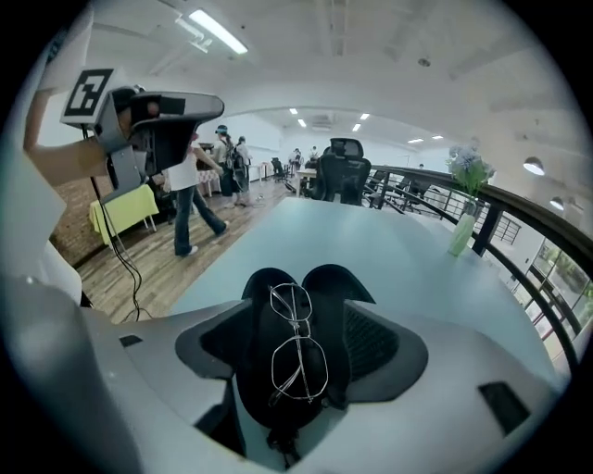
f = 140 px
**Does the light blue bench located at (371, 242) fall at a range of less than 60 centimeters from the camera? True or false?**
True

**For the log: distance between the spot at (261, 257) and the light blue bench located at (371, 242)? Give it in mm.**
Around 264 millimeters

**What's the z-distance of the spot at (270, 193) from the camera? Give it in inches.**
Around 111.3 inches

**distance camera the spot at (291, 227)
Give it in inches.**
Around 14.7 inches

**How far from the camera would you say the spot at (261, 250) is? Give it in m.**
Around 0.281 meters

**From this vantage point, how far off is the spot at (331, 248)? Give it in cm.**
Around 30.0 centimeters

